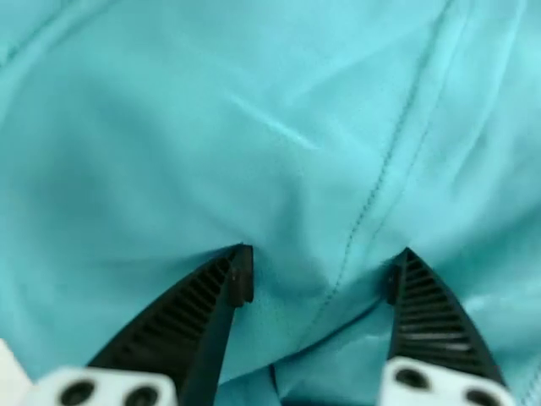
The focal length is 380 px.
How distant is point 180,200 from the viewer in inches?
5.17

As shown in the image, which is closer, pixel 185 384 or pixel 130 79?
pixel 185 384

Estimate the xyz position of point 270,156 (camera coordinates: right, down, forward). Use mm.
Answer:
(0, -15, 124)

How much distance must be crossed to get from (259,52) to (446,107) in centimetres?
6.0

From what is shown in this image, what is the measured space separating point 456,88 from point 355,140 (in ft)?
0.110

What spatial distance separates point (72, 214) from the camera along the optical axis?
0.455ft

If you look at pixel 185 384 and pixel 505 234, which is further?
pixel 505 234

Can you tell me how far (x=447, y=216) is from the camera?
0.122 metres

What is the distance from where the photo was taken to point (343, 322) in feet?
0.434

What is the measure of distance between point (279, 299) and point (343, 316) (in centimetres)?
2.3

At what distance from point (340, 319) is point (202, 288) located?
0.171 feet

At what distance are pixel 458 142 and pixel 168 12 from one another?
10.1 cm

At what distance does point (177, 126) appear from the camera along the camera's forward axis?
12.7cm

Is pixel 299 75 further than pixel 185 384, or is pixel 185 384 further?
pixel 299 75

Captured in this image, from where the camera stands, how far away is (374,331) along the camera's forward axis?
0.130 metres

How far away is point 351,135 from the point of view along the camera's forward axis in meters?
0.121

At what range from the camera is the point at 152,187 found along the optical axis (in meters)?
0.132

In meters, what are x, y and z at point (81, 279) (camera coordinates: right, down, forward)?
(-0.070, 0.029, 0.143)

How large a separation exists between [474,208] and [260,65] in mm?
82

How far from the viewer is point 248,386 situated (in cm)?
14.1

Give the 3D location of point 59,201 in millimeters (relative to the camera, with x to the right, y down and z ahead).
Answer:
(-76, 0, 138)
